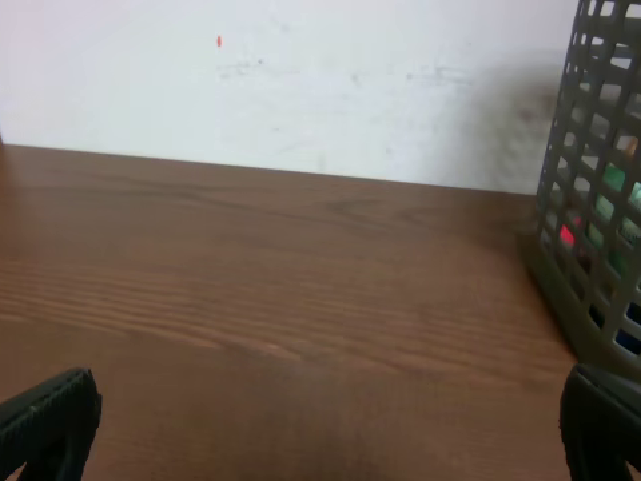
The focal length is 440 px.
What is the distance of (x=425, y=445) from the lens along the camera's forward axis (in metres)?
0.270

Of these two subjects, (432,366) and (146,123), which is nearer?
(432,366)

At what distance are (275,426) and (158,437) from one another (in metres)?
0.072

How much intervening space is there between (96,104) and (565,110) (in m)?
0.580

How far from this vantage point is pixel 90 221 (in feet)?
1.537

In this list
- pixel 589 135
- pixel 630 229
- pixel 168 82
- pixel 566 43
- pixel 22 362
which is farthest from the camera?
pixel 168 82

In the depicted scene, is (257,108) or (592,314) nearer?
(592,314)

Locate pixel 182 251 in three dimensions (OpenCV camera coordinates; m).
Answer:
(-0.139, 0.011, 0.430)

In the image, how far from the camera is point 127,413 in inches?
10.66

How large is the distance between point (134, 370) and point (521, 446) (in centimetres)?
26.1

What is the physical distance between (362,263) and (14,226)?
37.3 centimetres

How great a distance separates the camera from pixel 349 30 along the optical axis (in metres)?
0.523

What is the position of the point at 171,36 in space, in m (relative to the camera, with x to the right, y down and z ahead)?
(-0.192, -0.261, 0.547)

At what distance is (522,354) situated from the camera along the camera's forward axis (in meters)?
0.344

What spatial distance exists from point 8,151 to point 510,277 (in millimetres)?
701

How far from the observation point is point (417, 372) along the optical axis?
1.052ft

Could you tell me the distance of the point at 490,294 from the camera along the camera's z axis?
40.7cm

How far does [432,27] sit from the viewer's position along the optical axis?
0.513 metres

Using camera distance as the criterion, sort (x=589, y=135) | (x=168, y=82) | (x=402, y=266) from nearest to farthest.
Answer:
(x=589, y=135) < (x=402, y=266) < (x=168, y=82)

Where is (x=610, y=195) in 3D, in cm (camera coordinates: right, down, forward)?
(19.0, -2.9, 29.0)

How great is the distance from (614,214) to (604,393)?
255 mm

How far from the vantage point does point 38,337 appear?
1.049 ft
